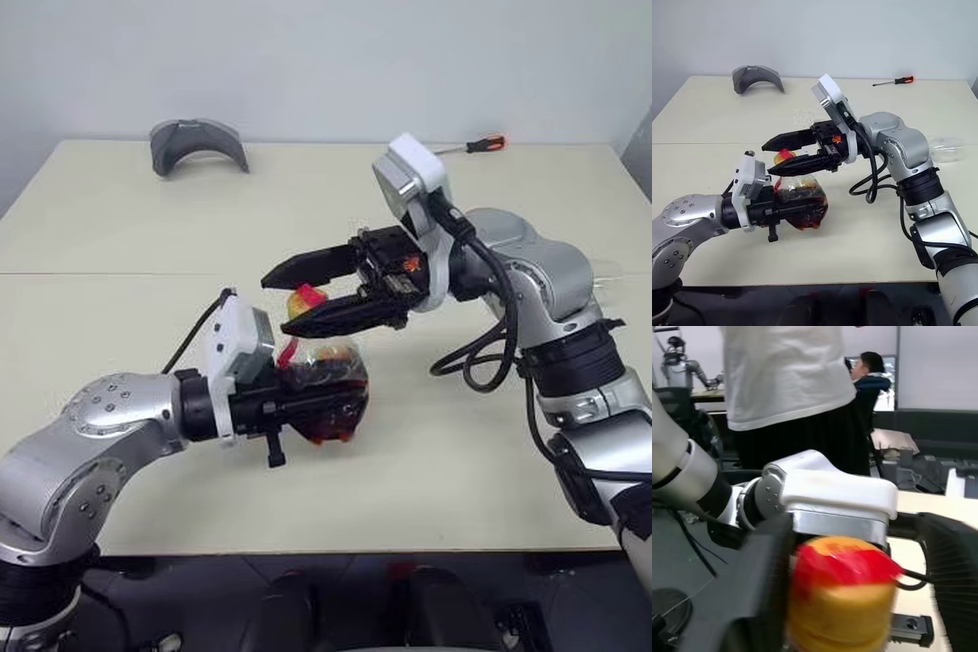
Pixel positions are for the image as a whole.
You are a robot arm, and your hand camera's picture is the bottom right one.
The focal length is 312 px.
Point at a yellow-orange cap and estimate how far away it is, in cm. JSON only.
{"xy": [842, 608], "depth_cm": 7.3}
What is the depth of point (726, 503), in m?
0.320
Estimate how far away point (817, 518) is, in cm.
11.2
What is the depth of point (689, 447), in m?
0.299
